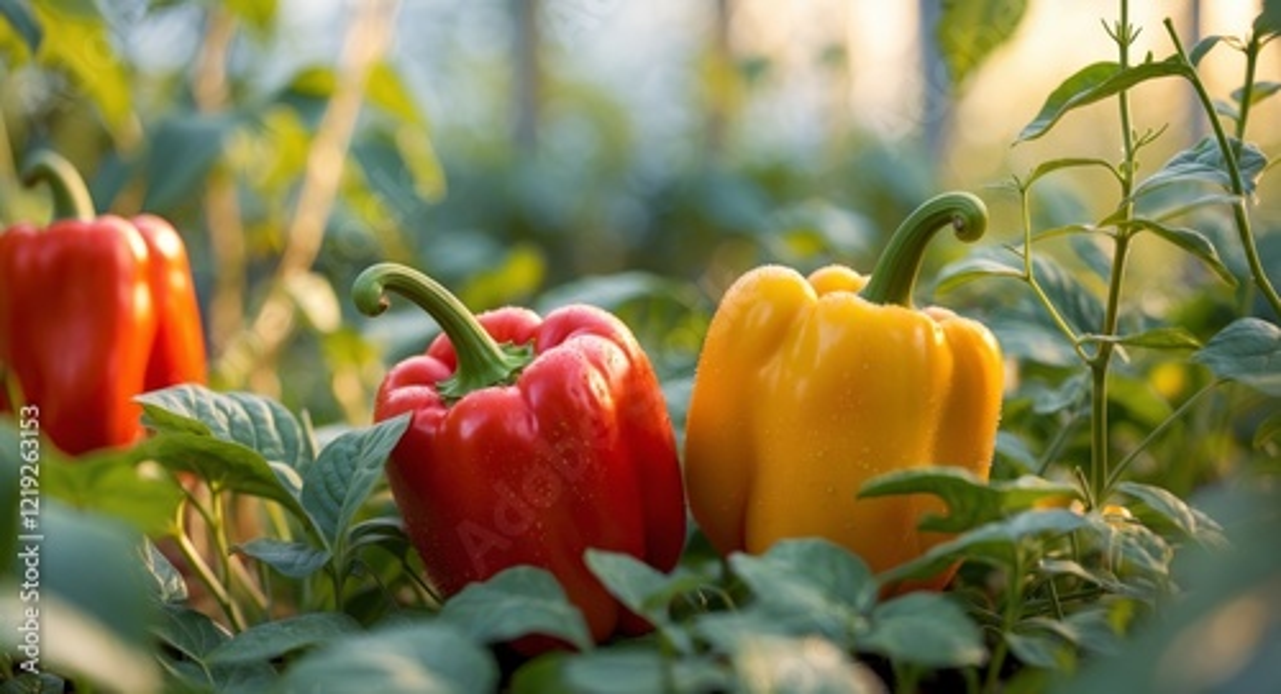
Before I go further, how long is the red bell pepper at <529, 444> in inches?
4.9 inches
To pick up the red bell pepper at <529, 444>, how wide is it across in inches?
3.3 inches
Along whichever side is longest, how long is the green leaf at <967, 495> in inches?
2.1 inches
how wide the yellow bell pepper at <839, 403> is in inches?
3.9 inches
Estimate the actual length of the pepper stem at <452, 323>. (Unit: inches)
2.0 inches
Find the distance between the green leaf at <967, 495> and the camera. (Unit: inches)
19.5 inches
